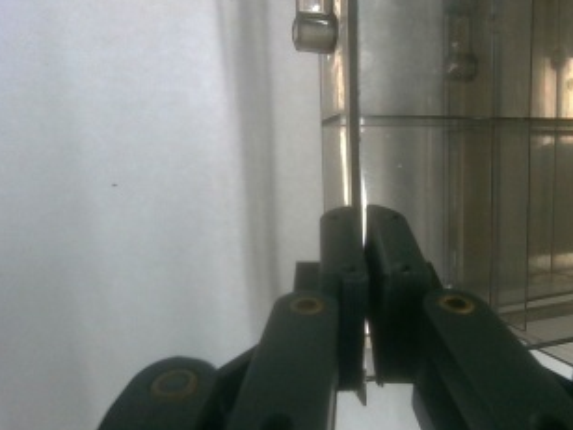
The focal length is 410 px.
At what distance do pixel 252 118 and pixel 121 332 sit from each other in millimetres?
93

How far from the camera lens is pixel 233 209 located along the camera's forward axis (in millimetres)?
158

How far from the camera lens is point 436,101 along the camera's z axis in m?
0.175

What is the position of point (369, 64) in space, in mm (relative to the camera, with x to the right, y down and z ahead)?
(35, -63, 166)

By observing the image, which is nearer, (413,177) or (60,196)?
(60,196)

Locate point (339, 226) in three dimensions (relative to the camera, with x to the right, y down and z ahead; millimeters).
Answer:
(13, 3, 95)

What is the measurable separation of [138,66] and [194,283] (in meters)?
0.081

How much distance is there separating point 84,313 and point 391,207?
0.414 ft

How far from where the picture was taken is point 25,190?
0.460 ft

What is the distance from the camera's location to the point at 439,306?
0.069m

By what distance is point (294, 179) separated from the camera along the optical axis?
0.163m

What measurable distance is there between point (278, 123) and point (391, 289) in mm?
100

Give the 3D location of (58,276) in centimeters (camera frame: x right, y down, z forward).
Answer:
(-7.8, 2.1, 14.6)

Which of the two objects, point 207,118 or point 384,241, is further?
point 207,118

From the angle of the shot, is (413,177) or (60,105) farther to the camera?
(413,177)

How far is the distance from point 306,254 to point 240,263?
0.027 metres

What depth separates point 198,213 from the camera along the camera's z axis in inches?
6.11

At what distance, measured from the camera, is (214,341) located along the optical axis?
0.163 m

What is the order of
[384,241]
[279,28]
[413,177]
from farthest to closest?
[413,177], [279,28], [384,241]

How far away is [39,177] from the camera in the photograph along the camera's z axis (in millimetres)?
141

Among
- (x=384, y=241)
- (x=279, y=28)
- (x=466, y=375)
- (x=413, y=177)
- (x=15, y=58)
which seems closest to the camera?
(x=466, y=375)

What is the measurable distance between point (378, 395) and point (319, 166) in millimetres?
108

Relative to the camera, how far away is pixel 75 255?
14.6cm
